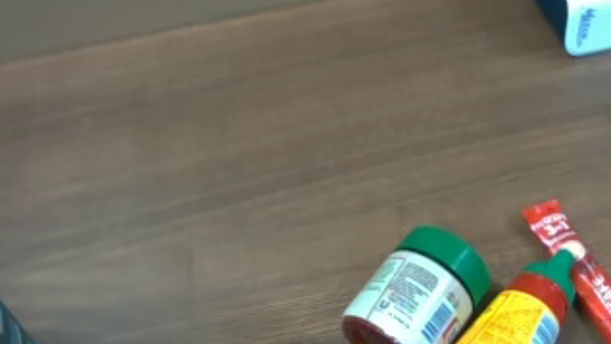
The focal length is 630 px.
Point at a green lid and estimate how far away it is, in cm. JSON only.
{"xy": [433, 243], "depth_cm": 39.7}
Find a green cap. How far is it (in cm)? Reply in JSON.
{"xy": [552, 268], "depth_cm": 41.8}
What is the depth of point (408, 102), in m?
0.556
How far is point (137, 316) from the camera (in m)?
0.457
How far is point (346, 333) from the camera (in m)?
0.411
